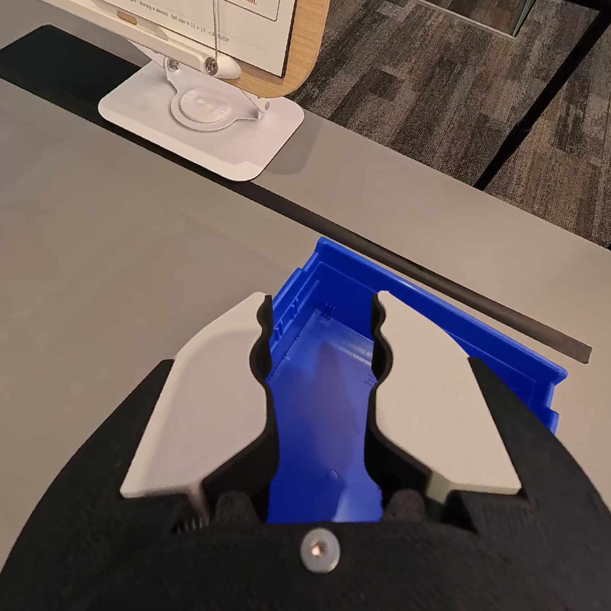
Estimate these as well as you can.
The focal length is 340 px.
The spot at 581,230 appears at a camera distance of 139.0cm.
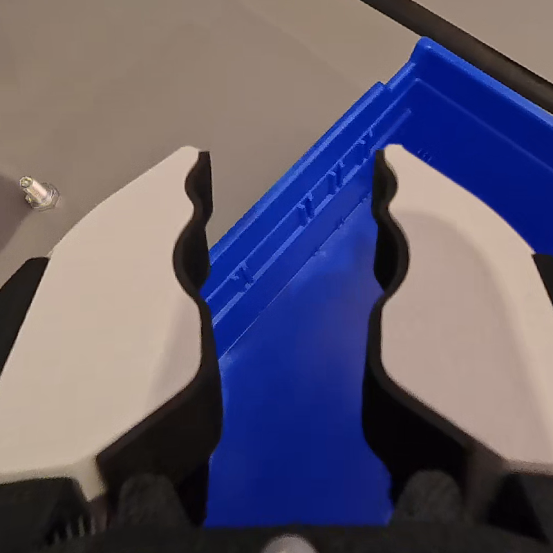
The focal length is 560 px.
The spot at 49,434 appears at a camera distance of 7.1cm.
